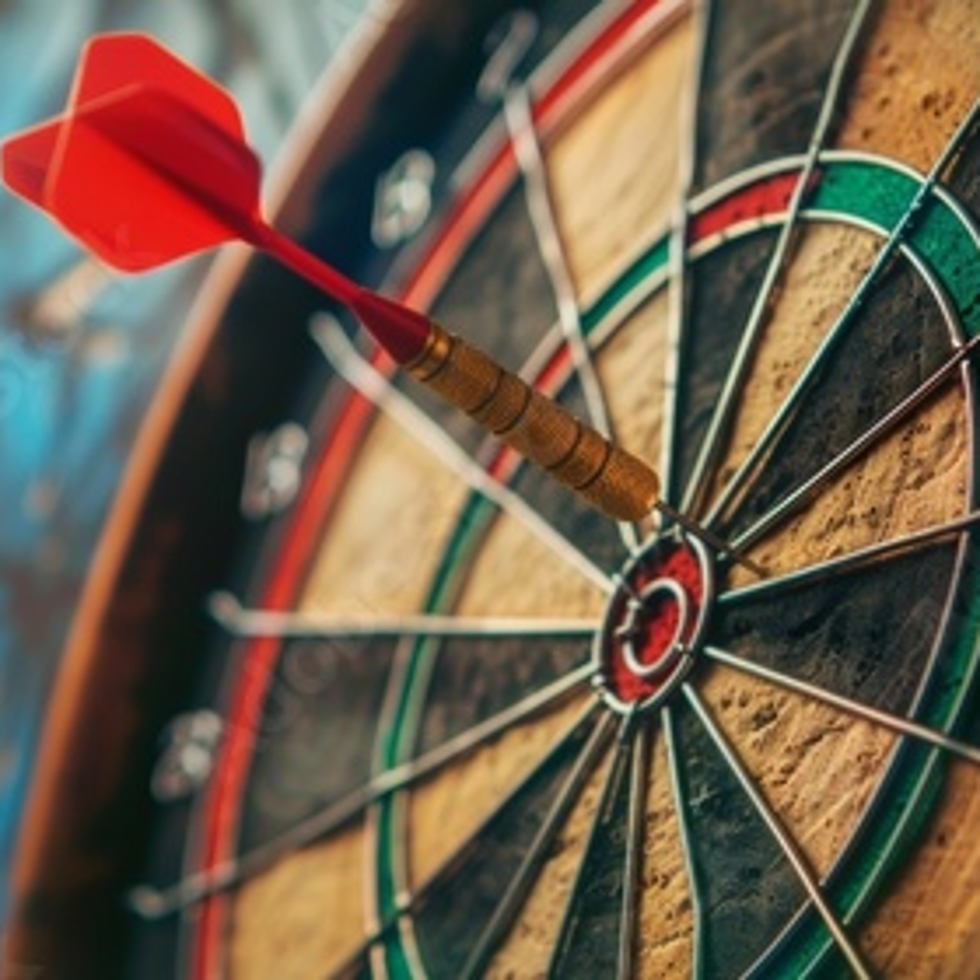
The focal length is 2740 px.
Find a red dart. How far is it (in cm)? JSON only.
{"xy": [204, 190], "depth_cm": 47.7}
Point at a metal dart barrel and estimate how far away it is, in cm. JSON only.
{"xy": [537, 425], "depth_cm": 46.7}
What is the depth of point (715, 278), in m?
0.519
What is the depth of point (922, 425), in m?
0.458
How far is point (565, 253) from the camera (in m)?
0.577
